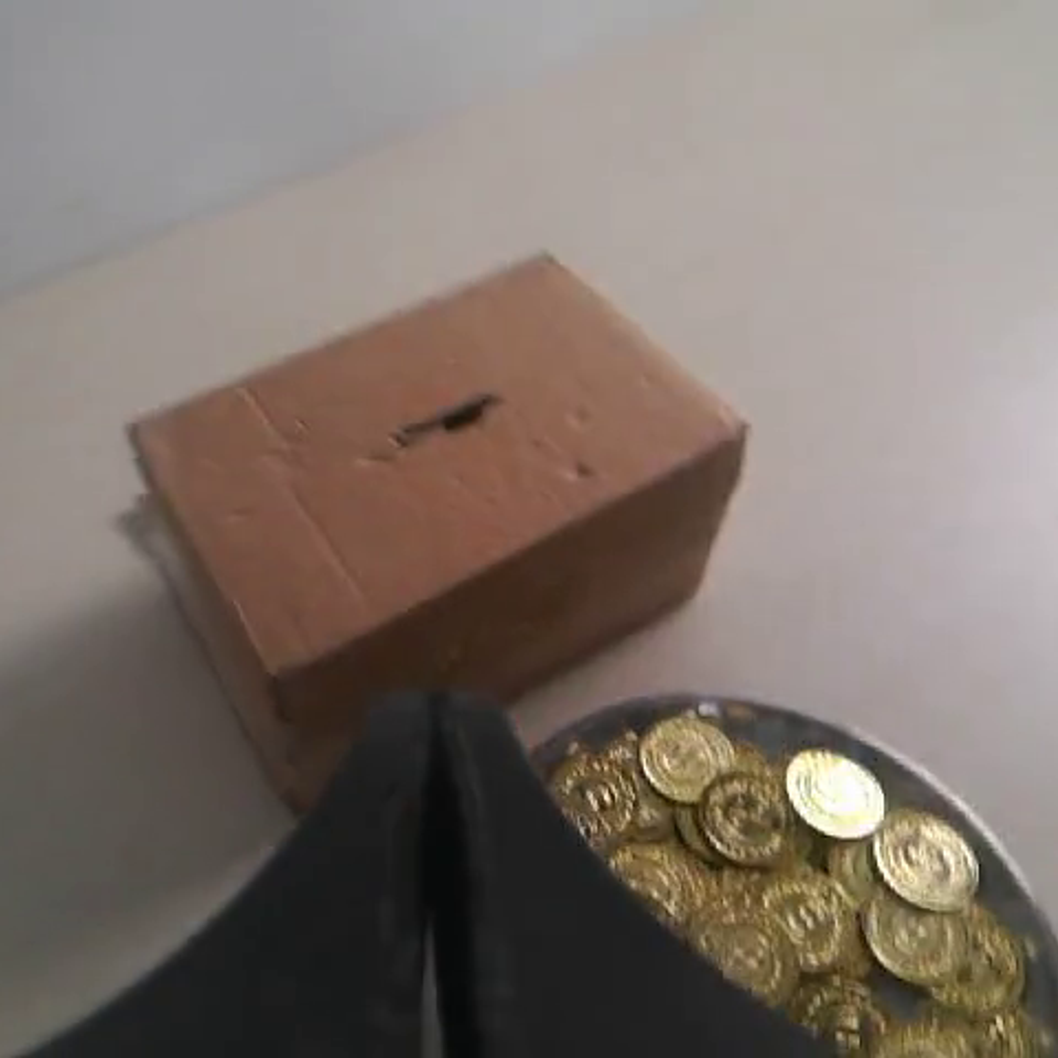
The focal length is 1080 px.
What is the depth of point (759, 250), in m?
0.640
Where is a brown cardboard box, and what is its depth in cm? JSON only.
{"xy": [452, 497], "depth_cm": 37.9}
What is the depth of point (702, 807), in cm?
39.6
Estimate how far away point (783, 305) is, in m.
0.604
